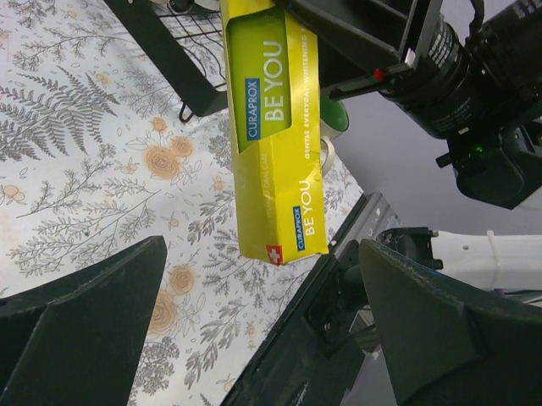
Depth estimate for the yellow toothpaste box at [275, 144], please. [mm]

158 mm

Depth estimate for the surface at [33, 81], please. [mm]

333 mm

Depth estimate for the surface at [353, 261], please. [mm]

536 mm

